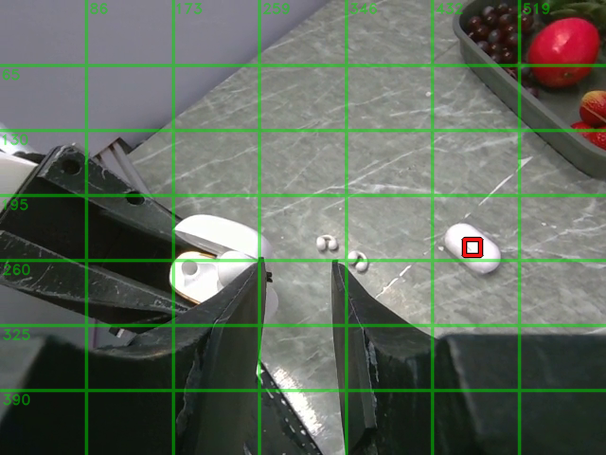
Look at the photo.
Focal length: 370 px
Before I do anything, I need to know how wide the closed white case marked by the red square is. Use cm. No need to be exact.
4 centimetres
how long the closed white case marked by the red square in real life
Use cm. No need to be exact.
7 centimetres
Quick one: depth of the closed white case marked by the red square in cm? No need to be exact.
42 centimetres
